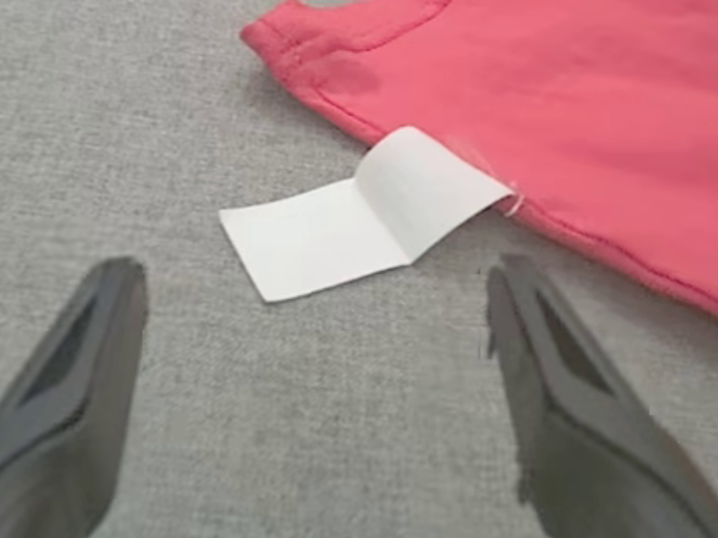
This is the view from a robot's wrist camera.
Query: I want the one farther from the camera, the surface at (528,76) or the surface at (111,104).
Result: surface at (528,76)
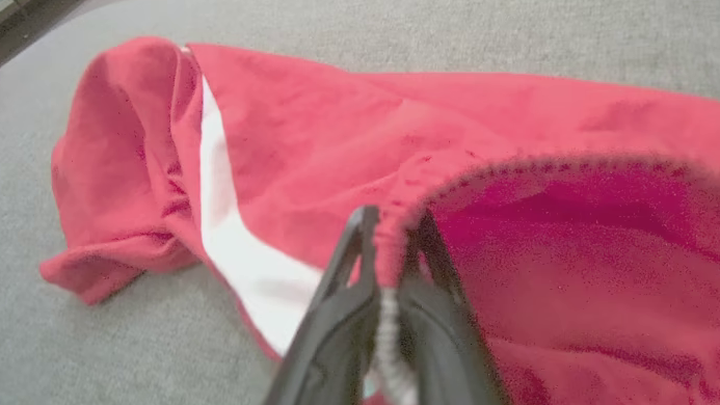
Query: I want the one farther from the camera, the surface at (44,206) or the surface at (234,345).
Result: surface at (44,206)
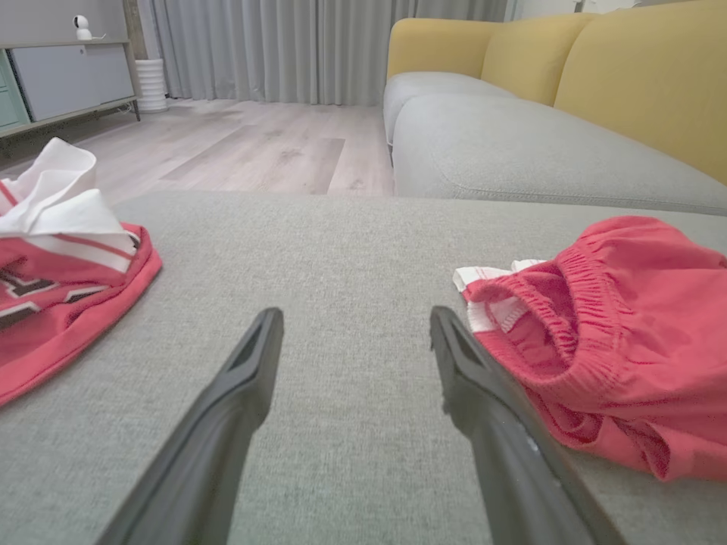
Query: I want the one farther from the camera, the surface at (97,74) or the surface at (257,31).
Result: surface at (257,31)
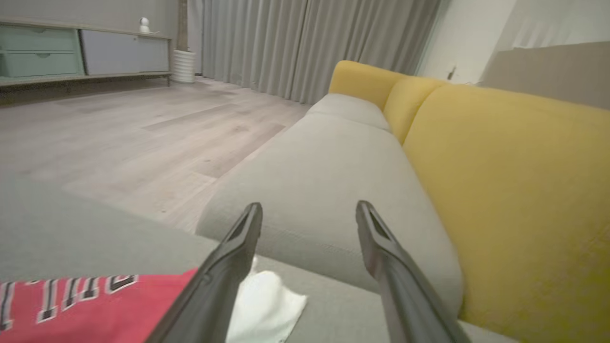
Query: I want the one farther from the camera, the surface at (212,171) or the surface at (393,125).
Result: surface at (393,125)
